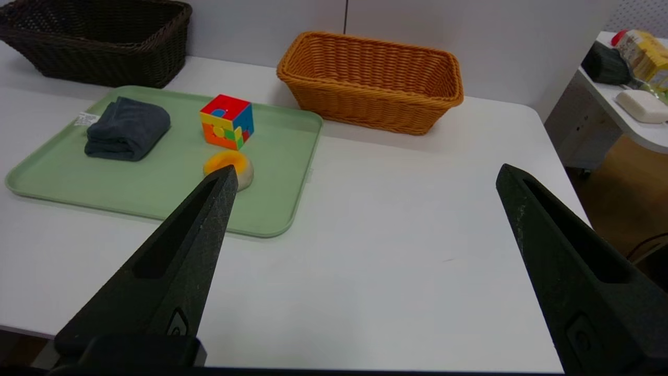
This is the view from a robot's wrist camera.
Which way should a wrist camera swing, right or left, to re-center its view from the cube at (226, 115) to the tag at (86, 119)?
left
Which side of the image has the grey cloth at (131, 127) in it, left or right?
left
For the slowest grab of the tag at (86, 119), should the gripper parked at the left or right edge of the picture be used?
right
